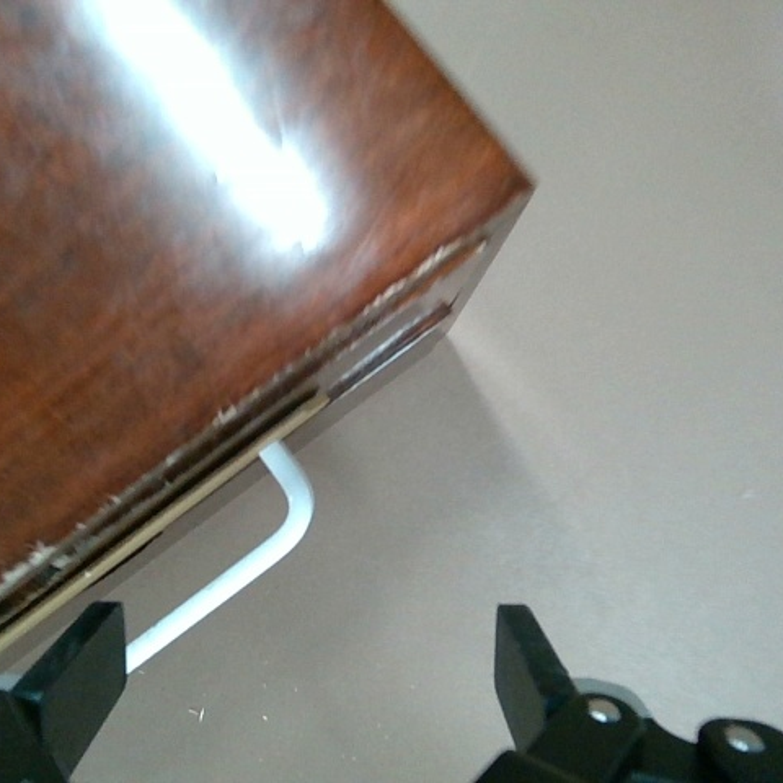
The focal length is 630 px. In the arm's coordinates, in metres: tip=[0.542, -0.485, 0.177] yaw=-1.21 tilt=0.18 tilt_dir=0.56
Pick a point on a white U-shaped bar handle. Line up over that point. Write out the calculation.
White U-shaped bar handle: at (276, 457)
Where the gripper would land: (344, 541)
Offset right in the image ~ -0.013 m
Offset up in the image ~ 0.048 m
Image right, in the arm's axes = (cos(yaw), sin(yaw)) = (cos(-1.21), sin(-1.21)) = (0.353, -0.936)
Image up, in the arm's axes = (-sin(yaw), cos(yaw)) = (0.936, 0.353)
Move = offset right * image right + offset up * image up = -0.013 * (0.353, -0.936) + 0.048 * (0.936, 0.353) = (0.040, 0.029) m
Target = tip + move = (0.542, -0.485) + (0.040, 0.029) = (0.582, -0.456) m
Length of the move = sqrt(0.040**2 + 0.029**2) = 0.049 m
Already lined up (within 0.02 m)? 0.049 >= 0.02, so no
